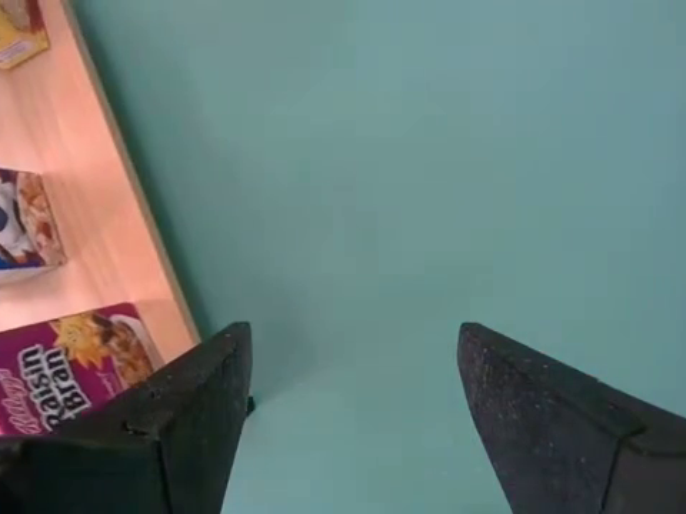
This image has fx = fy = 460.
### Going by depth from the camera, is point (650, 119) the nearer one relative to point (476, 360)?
no

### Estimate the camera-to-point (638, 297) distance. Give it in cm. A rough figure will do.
I'd say 29 centimeters.

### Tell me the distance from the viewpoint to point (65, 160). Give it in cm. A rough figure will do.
Somewhere near 32 centimeters.

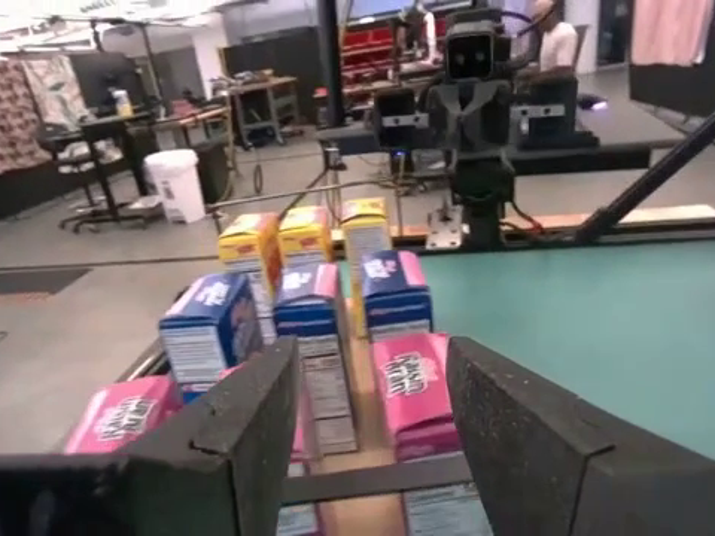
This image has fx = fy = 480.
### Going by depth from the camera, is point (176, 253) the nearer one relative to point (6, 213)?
yes

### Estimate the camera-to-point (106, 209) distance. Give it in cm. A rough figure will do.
I'd say 460 centimeters.

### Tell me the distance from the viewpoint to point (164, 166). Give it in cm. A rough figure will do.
Somewhere near 408 centimeters.

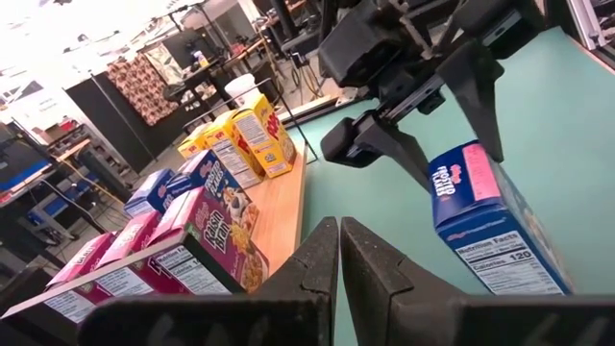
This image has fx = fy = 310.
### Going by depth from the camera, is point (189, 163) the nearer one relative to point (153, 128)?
yes

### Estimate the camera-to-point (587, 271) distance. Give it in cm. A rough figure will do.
I'd say 23 centimeters.

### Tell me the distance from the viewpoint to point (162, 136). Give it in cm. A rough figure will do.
Somewhere near 554 centimeters.

